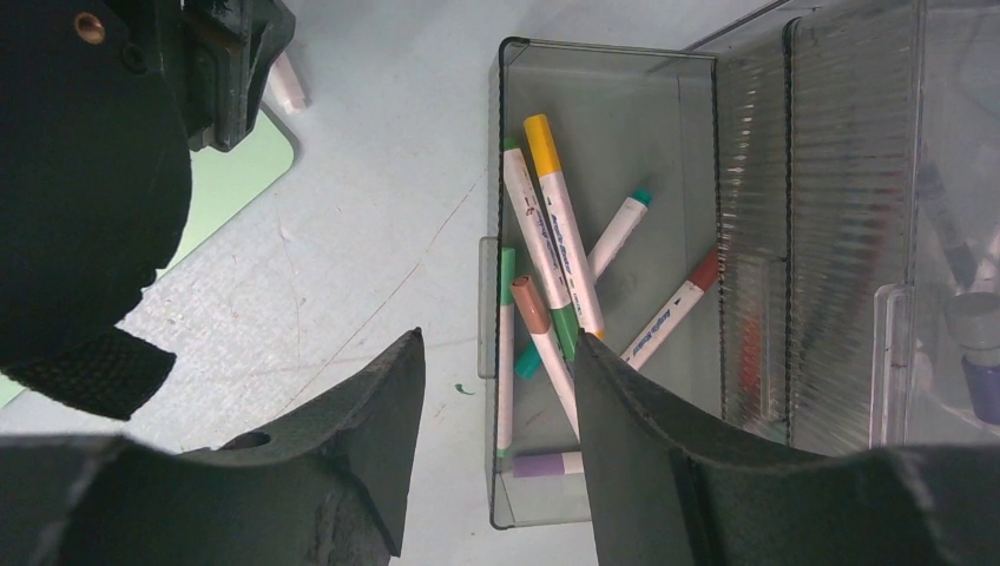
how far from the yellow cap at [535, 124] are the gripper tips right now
148 millimetres
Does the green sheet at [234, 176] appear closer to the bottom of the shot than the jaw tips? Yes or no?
no
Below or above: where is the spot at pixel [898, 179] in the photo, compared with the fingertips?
above
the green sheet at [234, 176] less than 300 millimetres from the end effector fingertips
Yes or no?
yes
